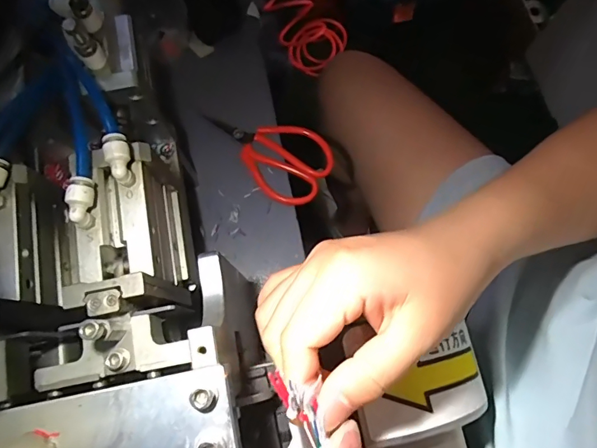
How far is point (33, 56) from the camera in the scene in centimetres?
31.2

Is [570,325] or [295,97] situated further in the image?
[295,97]

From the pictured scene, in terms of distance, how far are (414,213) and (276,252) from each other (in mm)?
217

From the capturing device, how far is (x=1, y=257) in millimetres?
242

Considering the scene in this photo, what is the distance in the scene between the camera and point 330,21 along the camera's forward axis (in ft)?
3.83

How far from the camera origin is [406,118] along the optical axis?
0.55 metres

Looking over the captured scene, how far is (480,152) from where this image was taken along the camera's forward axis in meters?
0.54

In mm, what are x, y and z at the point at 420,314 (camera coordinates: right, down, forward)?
(52, 39, 192)

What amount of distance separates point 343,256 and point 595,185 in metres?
0.18

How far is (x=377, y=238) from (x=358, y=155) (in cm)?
38.2

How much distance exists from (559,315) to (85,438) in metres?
0.28

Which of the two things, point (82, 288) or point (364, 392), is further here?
point (82, 288)

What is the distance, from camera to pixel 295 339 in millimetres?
189

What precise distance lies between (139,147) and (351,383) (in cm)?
17.4

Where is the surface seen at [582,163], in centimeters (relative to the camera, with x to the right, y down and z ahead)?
(17.1, -3.6, 27.1)

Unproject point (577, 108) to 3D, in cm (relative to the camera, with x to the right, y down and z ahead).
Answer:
(58.4, -24.1, 93.8)

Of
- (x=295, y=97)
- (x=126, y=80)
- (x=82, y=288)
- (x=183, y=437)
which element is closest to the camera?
(x=183, y=437)

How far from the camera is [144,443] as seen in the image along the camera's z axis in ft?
0.58

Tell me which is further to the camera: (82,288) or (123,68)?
(123,68)

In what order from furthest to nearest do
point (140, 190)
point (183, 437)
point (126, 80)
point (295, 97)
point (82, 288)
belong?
point (295, 97) → point (126, 80) → point (140, 190) → point (82, 288) → point (183, 437)

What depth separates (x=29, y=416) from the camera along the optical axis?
0.583ft

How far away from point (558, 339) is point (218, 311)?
0.731 feet

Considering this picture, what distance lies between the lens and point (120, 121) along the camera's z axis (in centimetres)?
29.5
